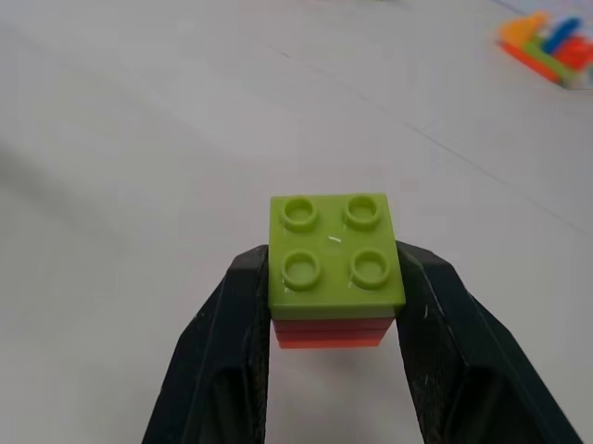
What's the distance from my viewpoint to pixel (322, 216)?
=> 91 mm
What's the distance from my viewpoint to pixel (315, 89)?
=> 284 mm
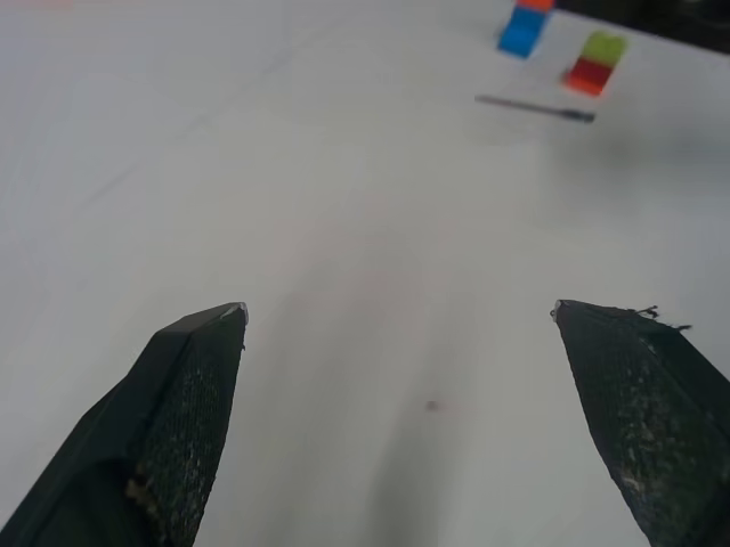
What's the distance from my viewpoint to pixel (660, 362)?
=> 68 mm
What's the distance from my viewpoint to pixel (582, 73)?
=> 420 mm
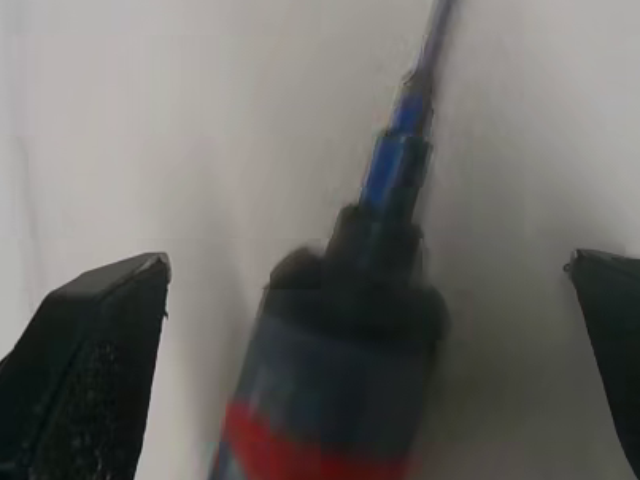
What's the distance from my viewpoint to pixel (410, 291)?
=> 93 mm
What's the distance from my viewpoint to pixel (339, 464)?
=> 89 mm
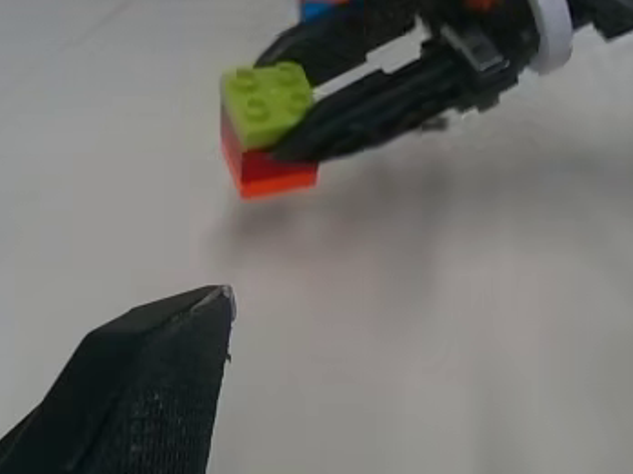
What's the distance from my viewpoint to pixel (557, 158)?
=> 360 mm
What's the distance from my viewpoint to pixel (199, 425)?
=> 92 mm
